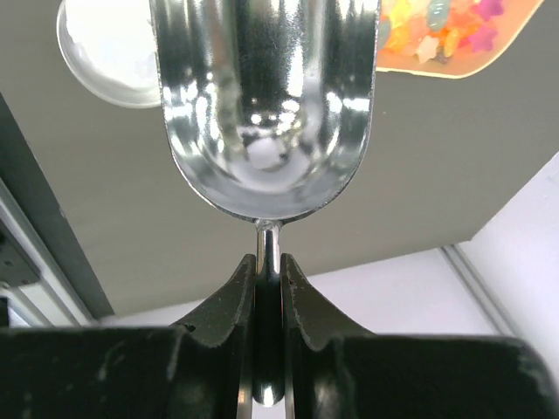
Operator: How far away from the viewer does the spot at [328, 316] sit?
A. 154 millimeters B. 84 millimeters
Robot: B
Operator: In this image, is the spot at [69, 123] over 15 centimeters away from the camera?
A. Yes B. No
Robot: A
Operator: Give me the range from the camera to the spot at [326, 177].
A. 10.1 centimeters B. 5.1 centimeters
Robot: A
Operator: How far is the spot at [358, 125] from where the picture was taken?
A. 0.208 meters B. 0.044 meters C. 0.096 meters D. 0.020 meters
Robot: C
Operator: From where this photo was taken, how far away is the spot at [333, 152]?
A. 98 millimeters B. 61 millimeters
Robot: A
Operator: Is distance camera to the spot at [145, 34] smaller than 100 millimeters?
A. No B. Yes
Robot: A
